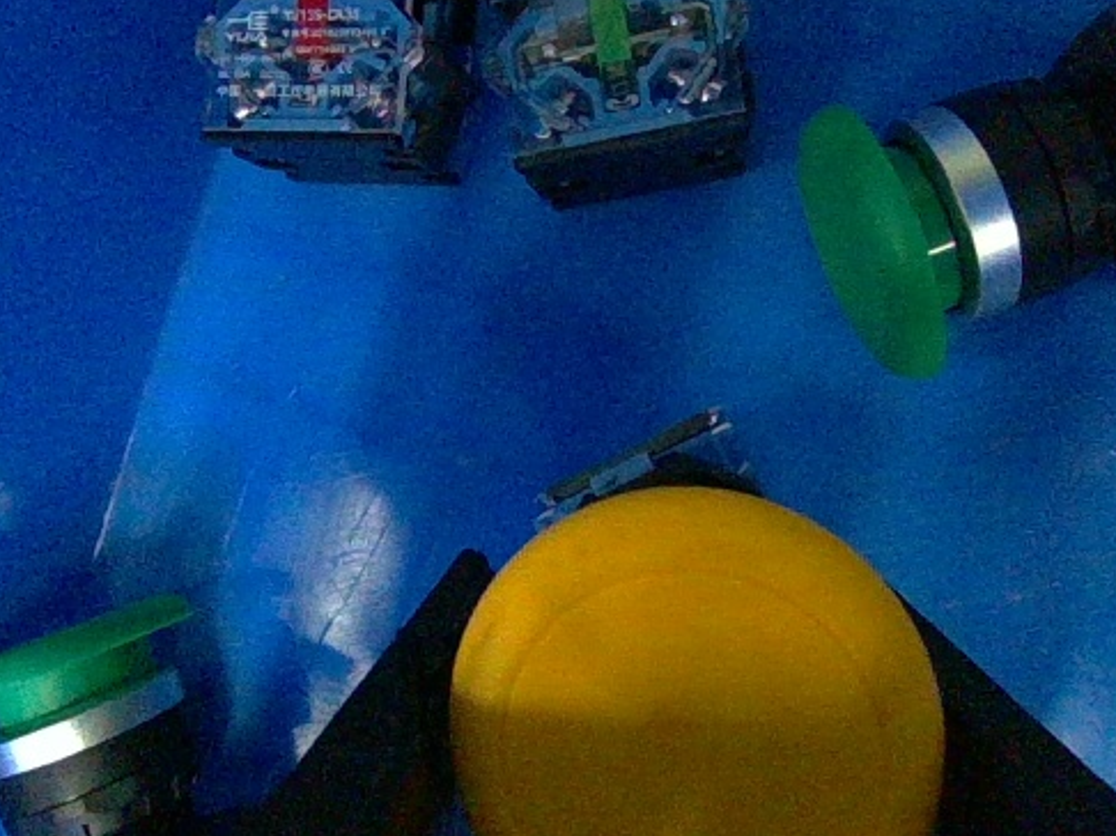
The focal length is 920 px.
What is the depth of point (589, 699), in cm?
7.3
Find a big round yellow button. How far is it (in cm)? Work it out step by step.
Position in the image: (696, 722)
Opposite edges: (453, 699), (938, 699)
Span in the image = 938 - 453 = 485 px
True span ≈ 3.9 cm
Distance = focal length · true span / span in the image = 920 · 3.9 / 485 = 7.4 cm
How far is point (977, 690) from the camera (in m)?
0.079
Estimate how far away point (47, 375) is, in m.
0.145
